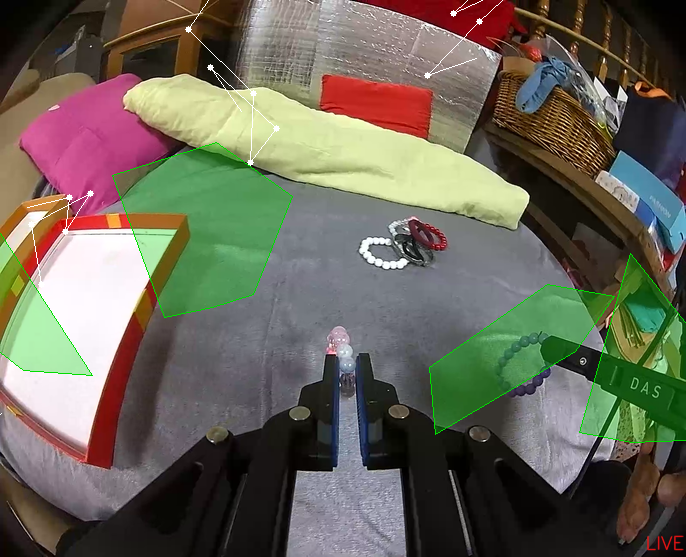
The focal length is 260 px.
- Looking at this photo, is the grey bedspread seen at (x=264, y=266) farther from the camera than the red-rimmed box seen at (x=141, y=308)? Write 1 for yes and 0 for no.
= 1
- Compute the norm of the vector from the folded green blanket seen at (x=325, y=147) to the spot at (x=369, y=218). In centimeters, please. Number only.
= 15.9
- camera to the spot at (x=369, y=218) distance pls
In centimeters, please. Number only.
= 39.2
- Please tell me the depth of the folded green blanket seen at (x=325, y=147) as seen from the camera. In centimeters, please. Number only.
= 40.8
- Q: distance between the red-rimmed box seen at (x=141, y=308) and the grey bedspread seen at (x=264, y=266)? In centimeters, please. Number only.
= 13.9
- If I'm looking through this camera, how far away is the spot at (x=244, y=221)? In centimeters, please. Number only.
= 32.4
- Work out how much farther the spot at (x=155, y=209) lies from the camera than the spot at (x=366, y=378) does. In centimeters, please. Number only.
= 20.5
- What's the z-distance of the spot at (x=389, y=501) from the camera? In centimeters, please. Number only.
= 14.3
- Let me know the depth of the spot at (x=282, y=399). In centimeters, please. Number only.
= 18.1
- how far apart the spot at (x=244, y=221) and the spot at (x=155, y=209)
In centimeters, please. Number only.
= 15.1
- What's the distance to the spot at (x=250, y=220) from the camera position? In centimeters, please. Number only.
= 32.9
